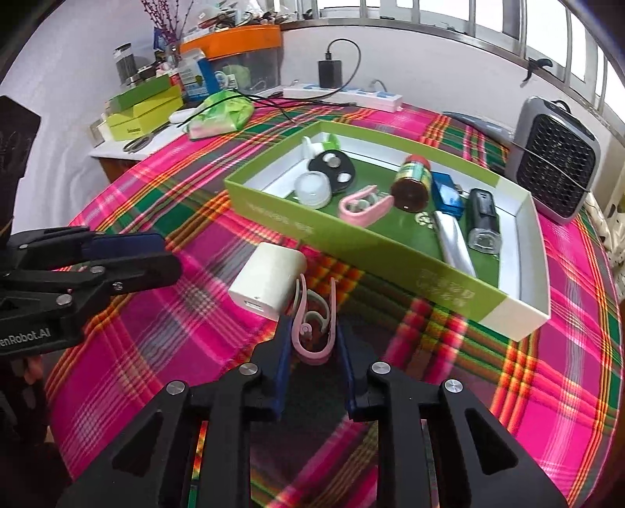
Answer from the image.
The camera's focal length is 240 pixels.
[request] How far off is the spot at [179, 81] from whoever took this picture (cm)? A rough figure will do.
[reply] 48 cm
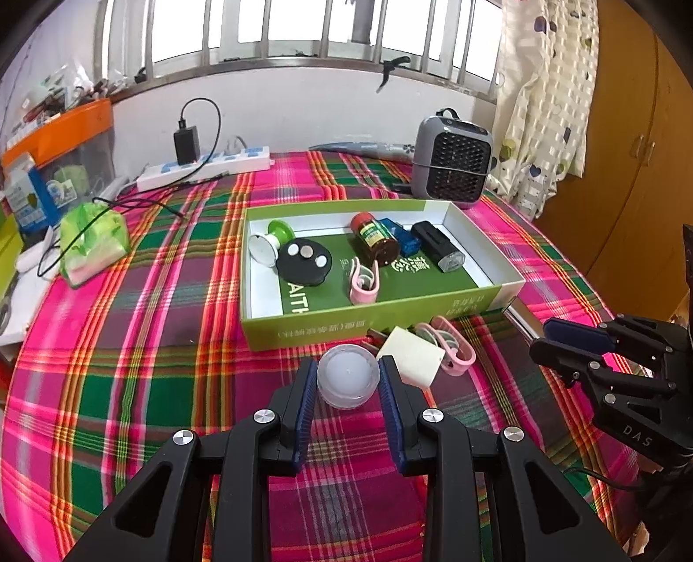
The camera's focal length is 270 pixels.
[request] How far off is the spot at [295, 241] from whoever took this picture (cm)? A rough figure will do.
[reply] 23 cm
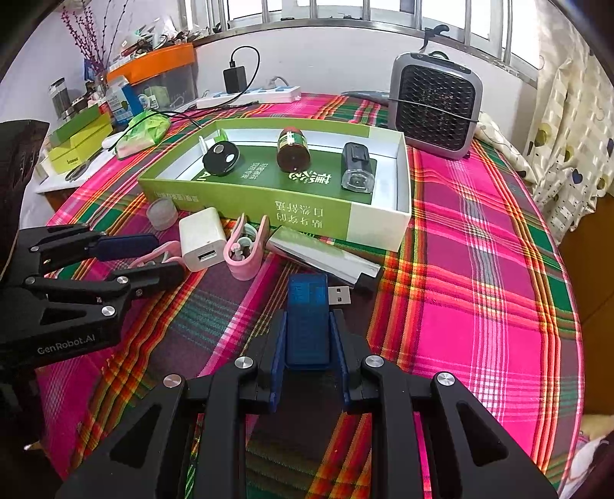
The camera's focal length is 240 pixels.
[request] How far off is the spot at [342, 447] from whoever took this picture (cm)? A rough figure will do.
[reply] 8 cm
